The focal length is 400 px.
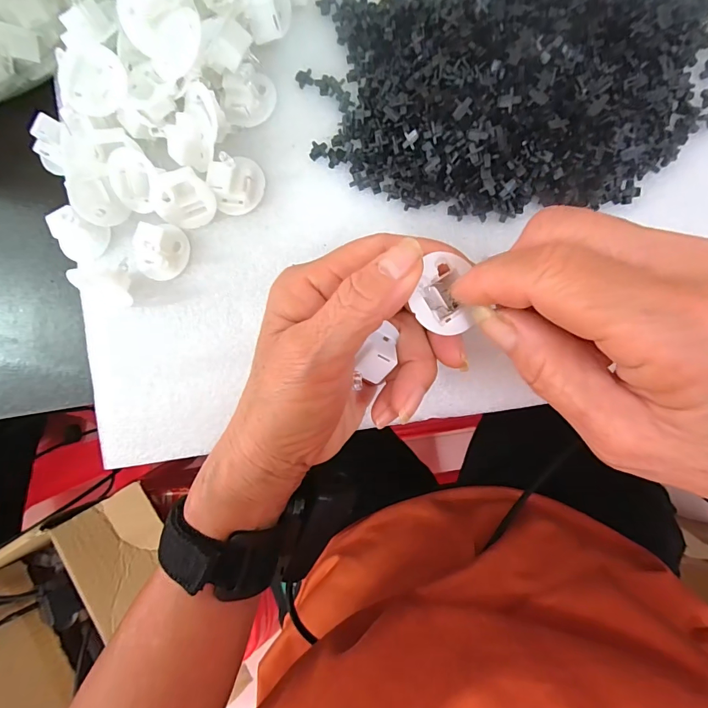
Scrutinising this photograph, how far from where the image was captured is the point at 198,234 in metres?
0.236

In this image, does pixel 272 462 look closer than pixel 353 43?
Yes

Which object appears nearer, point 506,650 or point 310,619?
point 506,650

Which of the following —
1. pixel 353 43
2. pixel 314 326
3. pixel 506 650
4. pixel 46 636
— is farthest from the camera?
pixel 46 636

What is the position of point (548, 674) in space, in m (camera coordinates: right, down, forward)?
(0.087, 0.144, 0.180)

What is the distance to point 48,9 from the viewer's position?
0.711 ft

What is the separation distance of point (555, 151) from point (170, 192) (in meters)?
0.200

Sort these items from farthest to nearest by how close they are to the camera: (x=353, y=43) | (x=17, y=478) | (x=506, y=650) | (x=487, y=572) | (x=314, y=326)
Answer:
(x=17, y=478), (x=487, y=572), (x=353, y=43), (x=506, y=650), (x=314, y=326)

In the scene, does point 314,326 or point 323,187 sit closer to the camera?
point 314,326

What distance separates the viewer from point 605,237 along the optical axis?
0.399 feet

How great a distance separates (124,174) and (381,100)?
0.480 feet

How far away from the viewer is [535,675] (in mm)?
180

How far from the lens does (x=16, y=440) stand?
575 millimetres

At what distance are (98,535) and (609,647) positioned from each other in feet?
1.588

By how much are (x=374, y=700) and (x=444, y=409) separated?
14.0cm

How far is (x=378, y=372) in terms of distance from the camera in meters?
0.175

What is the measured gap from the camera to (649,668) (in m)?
0.179

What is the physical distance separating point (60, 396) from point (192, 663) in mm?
173

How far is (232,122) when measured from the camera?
0.754 feet

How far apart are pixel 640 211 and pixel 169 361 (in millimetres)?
264

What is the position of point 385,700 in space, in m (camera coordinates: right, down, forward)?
(0.015, 0.159, 0.185)

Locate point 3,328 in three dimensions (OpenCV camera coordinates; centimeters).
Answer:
(-22.7, -1.6, 26.1)

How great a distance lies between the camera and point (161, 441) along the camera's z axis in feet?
0.770
